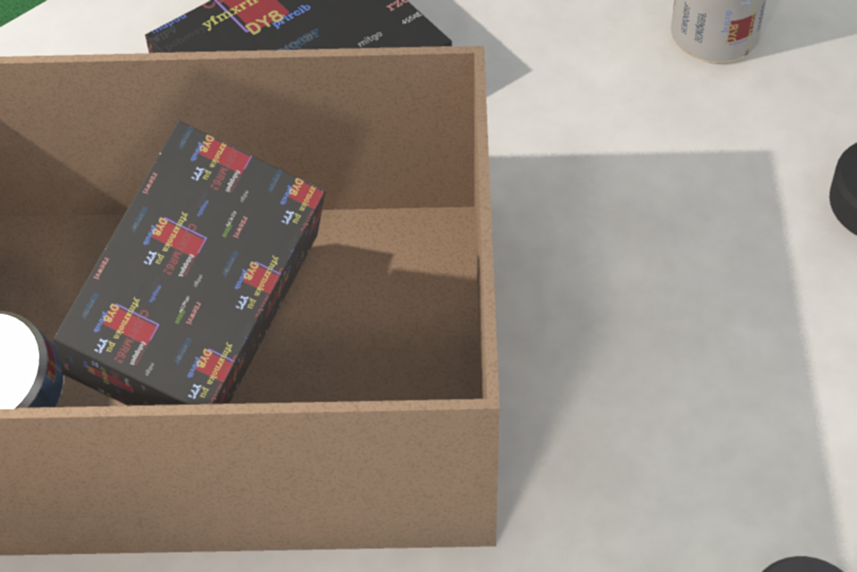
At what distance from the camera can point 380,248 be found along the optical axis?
1.271 m

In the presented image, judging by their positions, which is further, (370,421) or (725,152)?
(725,152)

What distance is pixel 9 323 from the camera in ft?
3.514

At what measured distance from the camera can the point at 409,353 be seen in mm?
1213

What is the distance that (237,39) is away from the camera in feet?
4.360

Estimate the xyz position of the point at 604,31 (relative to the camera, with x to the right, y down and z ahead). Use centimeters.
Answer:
(14.9, -21.4, 141.0)

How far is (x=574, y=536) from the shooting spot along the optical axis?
1.124 metres

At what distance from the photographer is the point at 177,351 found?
1012mm

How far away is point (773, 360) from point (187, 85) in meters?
0.464

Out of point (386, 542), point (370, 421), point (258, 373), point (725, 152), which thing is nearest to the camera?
point (370, 421)

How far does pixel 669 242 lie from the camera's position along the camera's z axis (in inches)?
50.12

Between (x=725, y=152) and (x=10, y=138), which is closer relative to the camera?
(x=10, y=138)

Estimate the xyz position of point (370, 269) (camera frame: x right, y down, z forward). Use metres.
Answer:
(-0.044, -0.012, 1.260)

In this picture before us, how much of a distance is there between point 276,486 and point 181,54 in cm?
31.8

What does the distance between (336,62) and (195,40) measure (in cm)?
20.6

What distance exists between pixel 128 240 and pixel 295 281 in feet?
0.794

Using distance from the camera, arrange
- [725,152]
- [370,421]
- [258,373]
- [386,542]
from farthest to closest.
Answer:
1. [725,152]
2. [258,373]
3. [386,542]
4. [370,421]

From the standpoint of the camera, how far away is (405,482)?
41.40 inches

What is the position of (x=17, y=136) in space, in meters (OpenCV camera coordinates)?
(-0.301, -0.110, 1.225)

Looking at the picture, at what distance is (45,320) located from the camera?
123.7cm

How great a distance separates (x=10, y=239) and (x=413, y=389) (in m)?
0.342

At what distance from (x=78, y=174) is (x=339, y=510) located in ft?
1.171

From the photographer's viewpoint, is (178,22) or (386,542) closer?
(386,542)
